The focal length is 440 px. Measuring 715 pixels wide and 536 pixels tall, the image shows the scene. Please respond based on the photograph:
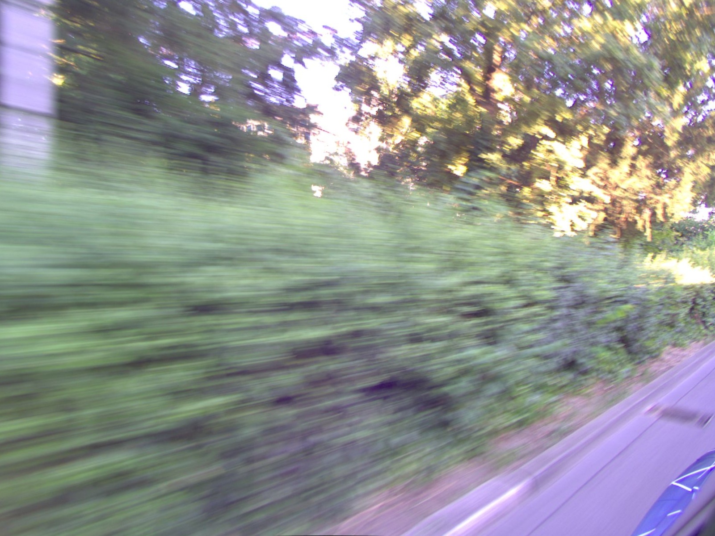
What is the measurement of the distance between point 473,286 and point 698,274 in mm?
8402

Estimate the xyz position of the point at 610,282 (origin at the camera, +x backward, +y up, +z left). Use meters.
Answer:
(-5.30, -0.15, -2.89)

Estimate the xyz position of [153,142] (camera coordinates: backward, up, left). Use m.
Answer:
(-4.71, 1.32, 2.23)

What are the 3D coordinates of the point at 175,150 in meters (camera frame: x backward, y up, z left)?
(-4.18, 1.09, 1.76)

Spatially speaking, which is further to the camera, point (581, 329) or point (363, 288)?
point (581, 329)

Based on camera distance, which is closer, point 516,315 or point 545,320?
point 516,315

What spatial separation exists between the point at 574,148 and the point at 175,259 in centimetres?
1122

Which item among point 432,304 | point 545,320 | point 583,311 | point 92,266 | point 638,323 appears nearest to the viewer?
point 92,266

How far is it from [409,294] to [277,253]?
0.87 m

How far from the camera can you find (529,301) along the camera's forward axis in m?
4.30

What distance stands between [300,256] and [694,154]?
11.6m

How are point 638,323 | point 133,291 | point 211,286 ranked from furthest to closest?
point 638,323 → point 211,286 → point 133,291

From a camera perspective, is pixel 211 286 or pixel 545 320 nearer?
pixel 211 286

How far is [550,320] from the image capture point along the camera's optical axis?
4.46m

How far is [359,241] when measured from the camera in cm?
290

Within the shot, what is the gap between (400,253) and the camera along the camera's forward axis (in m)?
3.10

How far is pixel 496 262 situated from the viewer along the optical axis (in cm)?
406

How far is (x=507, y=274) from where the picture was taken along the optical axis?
3.99 m

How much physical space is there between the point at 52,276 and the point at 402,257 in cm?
216

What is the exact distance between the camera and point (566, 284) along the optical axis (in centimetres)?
469

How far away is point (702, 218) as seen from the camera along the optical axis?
22.7m

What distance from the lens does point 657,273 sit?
694 centimetres

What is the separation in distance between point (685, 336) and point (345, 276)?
7.67m
